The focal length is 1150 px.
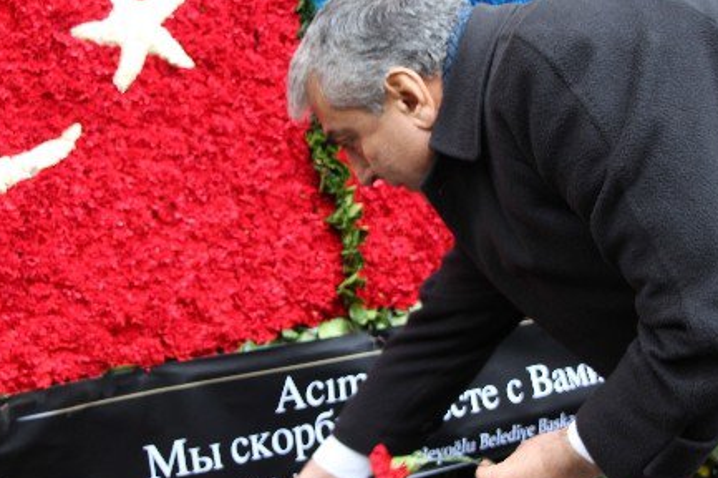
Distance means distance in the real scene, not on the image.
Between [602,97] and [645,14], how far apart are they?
0.15 m

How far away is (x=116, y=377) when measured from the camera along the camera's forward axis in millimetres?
3016

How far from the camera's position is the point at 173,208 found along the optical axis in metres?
3.20

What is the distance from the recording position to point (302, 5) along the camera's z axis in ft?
11.0

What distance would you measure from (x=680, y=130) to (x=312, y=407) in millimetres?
1918

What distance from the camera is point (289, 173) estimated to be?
3.35 meters

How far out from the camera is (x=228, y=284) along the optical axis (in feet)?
10.6

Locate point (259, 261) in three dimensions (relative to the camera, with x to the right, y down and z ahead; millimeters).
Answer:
(-283, 64, 3276)

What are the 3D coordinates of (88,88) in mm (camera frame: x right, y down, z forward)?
(-729, -405, 3105)

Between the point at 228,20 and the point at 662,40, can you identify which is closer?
the point at 662,40

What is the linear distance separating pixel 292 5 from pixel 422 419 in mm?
1594

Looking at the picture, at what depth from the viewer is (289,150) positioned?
335 cm

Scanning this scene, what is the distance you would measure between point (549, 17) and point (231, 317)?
184cm

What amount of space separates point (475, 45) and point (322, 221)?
176 cm

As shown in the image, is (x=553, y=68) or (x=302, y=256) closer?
(x=553, y=68)

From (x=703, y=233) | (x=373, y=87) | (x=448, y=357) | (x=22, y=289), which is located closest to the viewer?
(x=703, y=233)

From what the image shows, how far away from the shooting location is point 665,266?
1452mm

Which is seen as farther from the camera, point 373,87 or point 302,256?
point 302,256

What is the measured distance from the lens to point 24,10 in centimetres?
302

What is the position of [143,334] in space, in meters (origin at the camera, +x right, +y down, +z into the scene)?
(-0.59, 0.26, 3.12)

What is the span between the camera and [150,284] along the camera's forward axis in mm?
3151

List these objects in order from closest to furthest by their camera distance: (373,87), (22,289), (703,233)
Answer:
(703,233) < (373,87) < (22,289)

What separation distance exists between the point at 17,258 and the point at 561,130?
189 centimetres
